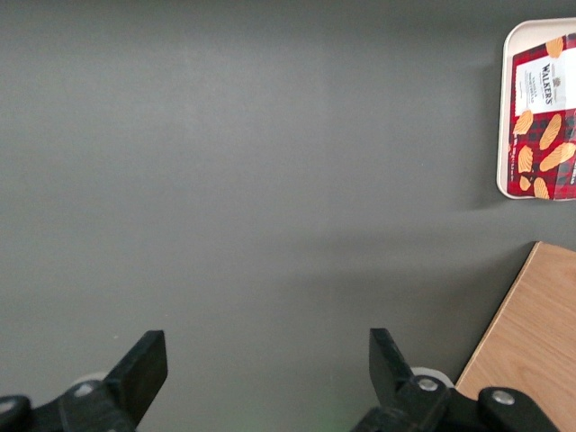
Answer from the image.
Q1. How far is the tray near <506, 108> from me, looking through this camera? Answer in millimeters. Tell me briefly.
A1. 544 millimeters.

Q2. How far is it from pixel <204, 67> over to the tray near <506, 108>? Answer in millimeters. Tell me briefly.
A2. ~472 millimeters

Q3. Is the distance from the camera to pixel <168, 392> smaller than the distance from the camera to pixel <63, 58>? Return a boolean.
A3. False

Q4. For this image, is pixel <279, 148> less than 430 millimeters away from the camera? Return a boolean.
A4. False

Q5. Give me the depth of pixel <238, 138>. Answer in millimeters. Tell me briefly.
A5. Close to 548 millimeters.

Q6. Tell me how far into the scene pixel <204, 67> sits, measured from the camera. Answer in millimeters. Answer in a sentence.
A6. The camera is 528 millimeters from pixel <204, 67>.

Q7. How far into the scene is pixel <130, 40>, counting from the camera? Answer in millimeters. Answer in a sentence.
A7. It's 519 millimeters away.

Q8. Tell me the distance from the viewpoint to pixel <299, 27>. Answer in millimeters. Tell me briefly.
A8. Maybe 518 millimeters.

